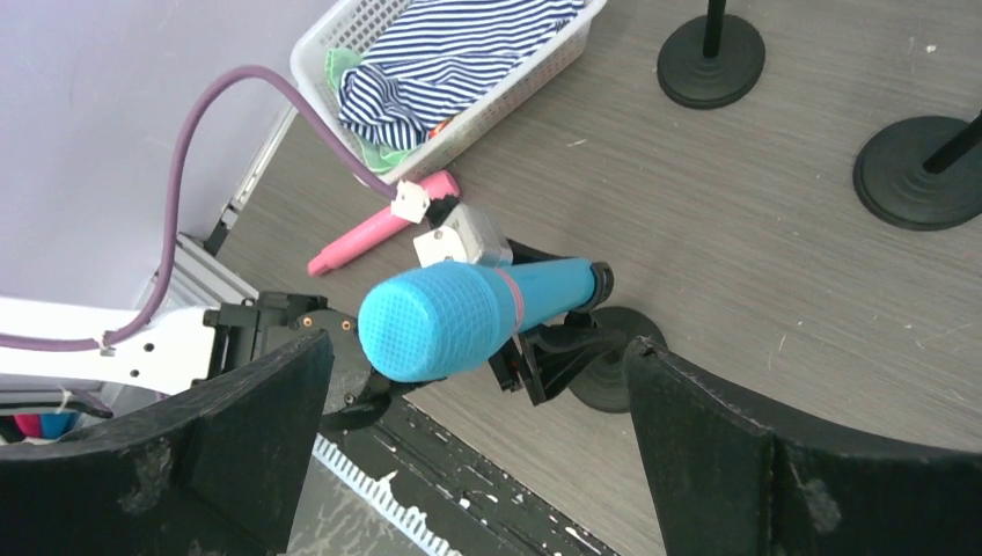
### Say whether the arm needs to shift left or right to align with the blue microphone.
Left

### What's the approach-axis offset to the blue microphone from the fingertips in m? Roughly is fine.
~0.03 metres

